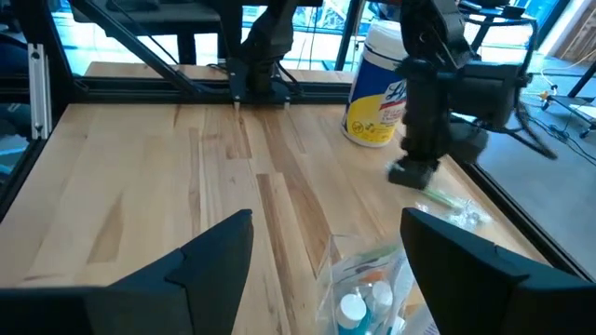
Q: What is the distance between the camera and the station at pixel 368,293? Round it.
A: 0.28 meters
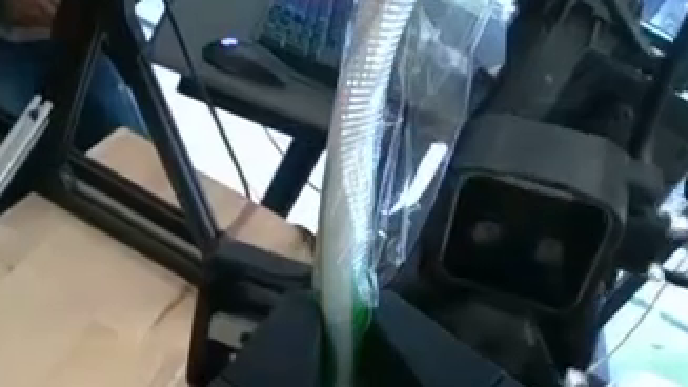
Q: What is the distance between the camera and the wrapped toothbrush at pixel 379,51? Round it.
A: 0.09 meters
